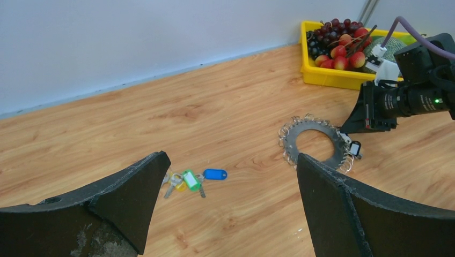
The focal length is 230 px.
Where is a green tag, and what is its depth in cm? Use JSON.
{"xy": [190, 179], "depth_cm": 45.7}
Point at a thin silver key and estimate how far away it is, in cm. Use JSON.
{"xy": [176, 179], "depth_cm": 45.7}
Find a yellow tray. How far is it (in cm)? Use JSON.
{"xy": [318, 76], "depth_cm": 61.6}
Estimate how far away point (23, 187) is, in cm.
43.7
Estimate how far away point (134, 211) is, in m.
0.104
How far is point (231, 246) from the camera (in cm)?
39.3
